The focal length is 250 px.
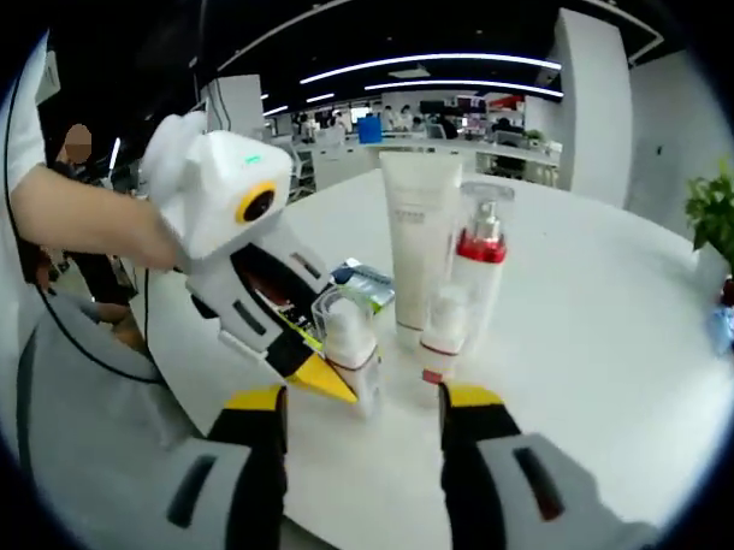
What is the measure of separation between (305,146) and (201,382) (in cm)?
345.9

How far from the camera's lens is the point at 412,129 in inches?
182.40

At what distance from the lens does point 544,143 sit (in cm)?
340.2

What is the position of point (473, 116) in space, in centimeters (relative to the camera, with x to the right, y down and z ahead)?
(203.6, -301.2, 378.6)

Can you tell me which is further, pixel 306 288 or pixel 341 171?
pixel 341 171

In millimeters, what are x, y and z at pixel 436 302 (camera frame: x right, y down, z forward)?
(40, 16, 141)

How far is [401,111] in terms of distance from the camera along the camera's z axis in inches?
187.49

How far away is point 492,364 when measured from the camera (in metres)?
0.221

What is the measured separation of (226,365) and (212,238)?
20.0 centimetres

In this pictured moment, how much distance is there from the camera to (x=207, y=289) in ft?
0.421

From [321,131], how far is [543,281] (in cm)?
321.6

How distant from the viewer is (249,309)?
141 millimetres

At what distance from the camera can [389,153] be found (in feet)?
0.550

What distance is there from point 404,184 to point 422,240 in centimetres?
4.3

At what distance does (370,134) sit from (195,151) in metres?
3.053

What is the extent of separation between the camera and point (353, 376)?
14.9 cm

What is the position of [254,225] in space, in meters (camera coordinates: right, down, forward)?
(-0.067, -0.029, 0.137)

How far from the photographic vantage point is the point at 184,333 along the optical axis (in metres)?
0.288

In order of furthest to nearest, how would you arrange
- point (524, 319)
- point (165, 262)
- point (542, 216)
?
1. point (542, 216)
2. point (524, 319)
3. point (165, 262)

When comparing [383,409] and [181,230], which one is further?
[383,409]

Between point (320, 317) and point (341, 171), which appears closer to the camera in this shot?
point (320, 317)

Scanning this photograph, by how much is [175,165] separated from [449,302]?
6.34 inches

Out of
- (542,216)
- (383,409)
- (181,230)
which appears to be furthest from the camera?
(542,216)
